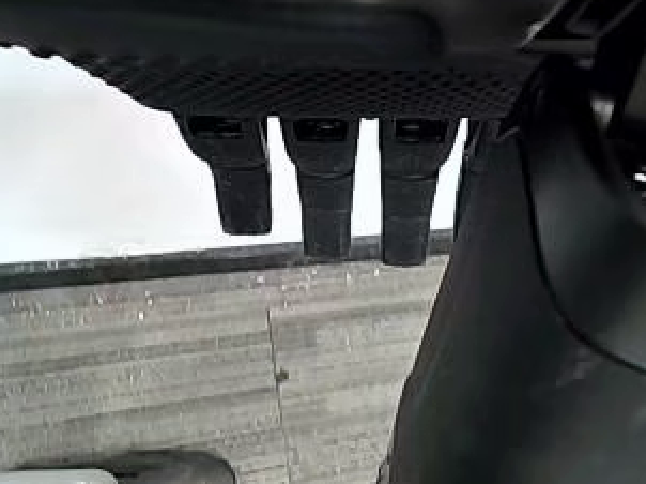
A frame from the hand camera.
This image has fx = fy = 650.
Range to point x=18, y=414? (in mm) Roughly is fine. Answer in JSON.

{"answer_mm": 581}

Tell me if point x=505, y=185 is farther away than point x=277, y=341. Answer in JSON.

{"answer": false}

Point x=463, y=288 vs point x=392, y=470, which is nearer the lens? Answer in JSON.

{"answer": "point x=463, y=288"}

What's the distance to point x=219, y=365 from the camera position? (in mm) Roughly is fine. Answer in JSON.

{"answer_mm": 614}

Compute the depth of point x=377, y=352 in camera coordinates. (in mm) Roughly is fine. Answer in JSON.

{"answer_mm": 639}

